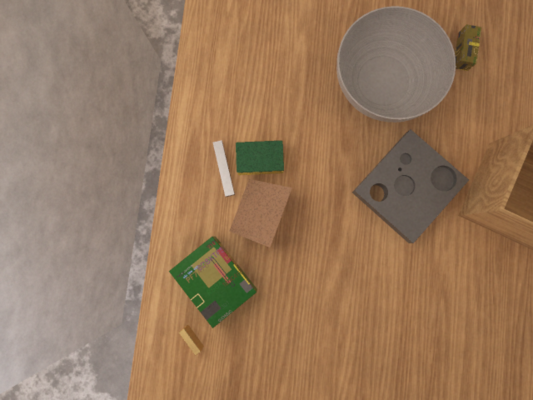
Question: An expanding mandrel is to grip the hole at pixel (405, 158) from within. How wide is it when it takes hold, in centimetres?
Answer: 2.3

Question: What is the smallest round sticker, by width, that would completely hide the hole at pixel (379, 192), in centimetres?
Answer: 3.5

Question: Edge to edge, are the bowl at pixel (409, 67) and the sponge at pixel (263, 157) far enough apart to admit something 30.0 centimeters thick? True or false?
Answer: False

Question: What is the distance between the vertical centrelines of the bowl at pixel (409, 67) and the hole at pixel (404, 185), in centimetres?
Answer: 21.9

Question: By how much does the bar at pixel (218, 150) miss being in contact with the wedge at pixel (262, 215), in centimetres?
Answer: 1.5

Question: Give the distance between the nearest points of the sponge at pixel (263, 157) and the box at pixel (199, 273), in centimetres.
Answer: 12.9

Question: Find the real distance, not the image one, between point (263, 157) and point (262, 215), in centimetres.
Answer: 11.5

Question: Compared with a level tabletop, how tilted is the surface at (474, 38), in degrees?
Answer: 0

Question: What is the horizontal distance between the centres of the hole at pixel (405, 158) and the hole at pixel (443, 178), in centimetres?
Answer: 8.1

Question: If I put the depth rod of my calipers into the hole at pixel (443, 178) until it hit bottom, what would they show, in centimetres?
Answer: 1.3

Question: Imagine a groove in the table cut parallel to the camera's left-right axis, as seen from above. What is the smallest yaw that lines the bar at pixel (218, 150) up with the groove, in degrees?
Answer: 76

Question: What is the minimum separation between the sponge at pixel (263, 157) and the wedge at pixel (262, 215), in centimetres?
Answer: 0.8

